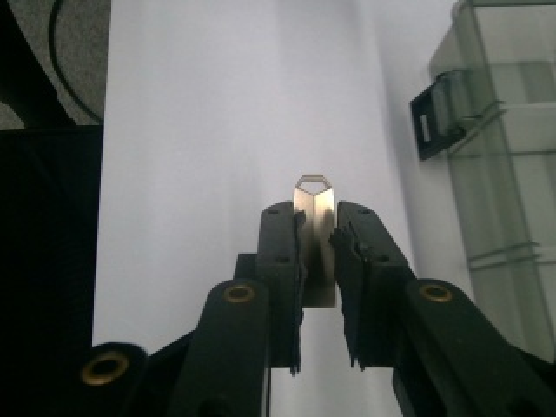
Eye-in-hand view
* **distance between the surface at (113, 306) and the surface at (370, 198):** 11.1 cm
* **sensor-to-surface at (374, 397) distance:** 13.8 cm
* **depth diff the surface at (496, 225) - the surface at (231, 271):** -2.3 cm
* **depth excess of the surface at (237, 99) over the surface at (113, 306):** 2.3 cm
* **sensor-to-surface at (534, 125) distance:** 13.7 cm
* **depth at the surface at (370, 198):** 15.8 cm
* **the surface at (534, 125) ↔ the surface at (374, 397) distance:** 11.6 cm
